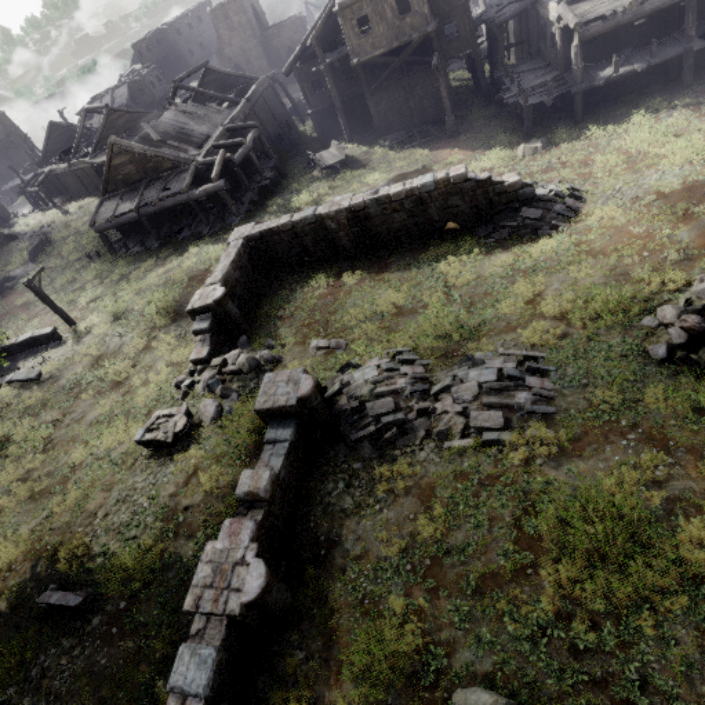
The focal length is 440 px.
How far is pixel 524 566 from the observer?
8164mm

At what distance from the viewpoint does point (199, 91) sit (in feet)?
105

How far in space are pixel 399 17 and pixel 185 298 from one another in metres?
19.9

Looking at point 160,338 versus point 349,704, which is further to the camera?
point 160,338

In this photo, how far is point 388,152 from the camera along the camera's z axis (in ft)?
92.2

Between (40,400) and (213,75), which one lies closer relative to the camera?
(40,400)

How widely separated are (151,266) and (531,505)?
2553 centimetres

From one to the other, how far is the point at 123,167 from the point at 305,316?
20.4 metres

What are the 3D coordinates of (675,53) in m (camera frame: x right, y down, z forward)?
(14.72, -13.76, 20.08)

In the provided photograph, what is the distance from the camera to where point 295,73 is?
30240mm

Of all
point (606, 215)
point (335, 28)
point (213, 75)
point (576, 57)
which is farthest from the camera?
point (213, 75)

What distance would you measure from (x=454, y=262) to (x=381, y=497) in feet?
32.2

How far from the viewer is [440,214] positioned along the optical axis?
18.0 meters

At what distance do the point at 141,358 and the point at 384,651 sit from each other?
1541 centimetres

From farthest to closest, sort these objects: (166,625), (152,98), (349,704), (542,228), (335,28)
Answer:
(152,98) > (335,28) > (542,228) > (166,625) > (349,704)

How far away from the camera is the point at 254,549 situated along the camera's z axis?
894 cm

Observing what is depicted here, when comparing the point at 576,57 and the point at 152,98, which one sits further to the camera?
the point at 152,98

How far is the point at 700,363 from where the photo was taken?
9.48 metres

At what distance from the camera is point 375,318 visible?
15.9 metres

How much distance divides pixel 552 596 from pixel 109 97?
223ft

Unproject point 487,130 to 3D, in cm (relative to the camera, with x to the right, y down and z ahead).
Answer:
(787, -1309, 2544)

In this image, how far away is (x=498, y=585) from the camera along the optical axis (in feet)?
26.6

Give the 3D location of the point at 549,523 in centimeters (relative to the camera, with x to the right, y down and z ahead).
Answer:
(330, 285, 786)
